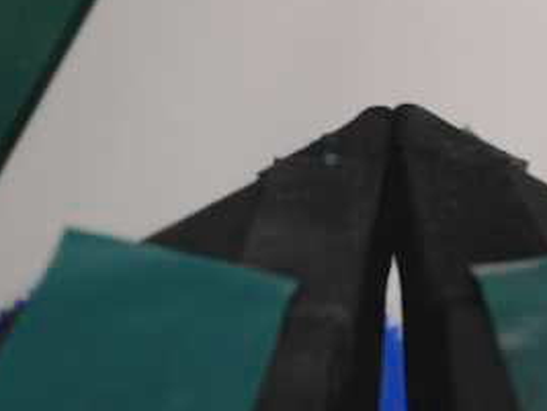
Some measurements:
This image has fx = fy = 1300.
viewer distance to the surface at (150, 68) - 36.9 cm
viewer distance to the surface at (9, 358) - 8.2 cm
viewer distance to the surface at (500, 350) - 8.4 cm
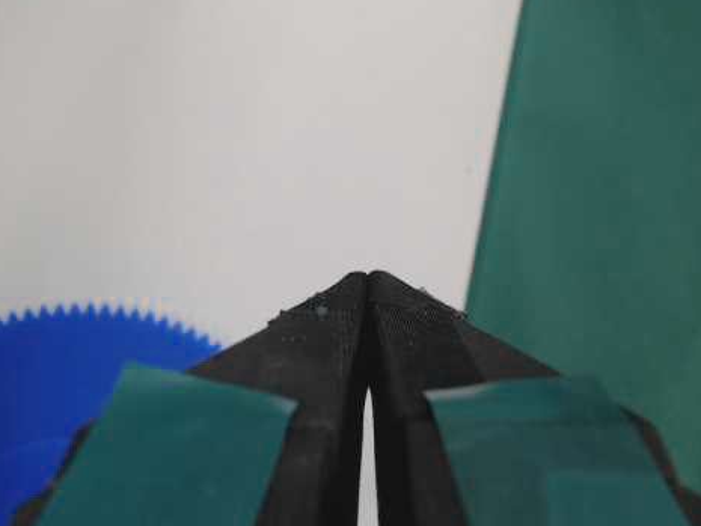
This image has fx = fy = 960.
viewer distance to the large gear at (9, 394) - 27.4 cm
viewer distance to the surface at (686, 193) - 32.7 cm
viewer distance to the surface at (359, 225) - 31.2 cm
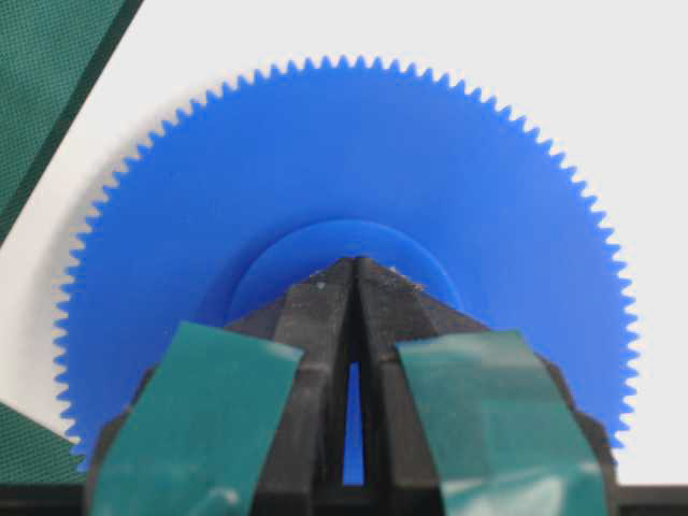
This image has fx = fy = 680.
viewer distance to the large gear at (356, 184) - 14.1 cm
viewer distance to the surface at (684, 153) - 15.5 cm
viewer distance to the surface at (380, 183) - 14.3 cm
